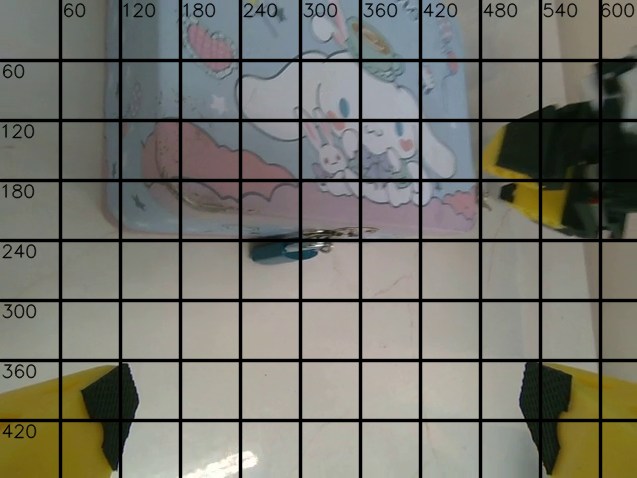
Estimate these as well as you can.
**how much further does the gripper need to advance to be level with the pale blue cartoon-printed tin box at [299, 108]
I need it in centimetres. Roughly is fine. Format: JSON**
{"estimate_cm": 8}

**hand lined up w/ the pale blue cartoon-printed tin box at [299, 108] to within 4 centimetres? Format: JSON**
{"estimate": false}

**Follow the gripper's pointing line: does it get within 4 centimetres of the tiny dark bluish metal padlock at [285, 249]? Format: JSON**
{"estimate": true}

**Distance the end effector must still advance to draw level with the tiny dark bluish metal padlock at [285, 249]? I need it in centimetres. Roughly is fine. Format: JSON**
{"estimate_cm": 10}

